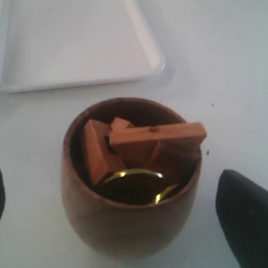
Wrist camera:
The camera sees the wooden cup @ (126, 229) at a depth of 5 inches.
